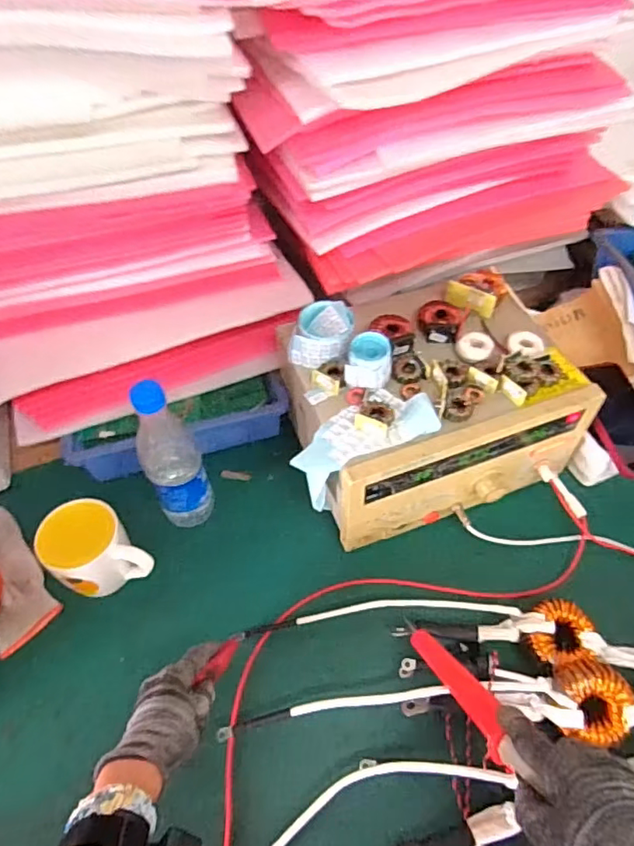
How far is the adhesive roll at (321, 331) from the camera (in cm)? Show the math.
Edge pixels: (320, 301), (320, 368)
Physical span ≈ 7.9 cm
Apparent span = 368 - 301 = 67 px
Focal length ≈ 550 px
Depth = focal length × physical span / apparent span = 550 × 7.9 / 67 = 64.9 cm
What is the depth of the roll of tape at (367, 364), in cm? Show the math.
Edge pixels: (368, 330), (367, 390)
Physical span ≈ 6.6 cm
Apparent span = √((368 - 367)² + (390 - 330)²) = 60 px
Depth = focal length × physical span / apparent span = 550 × 6.6 / 60 = 60.5 cm
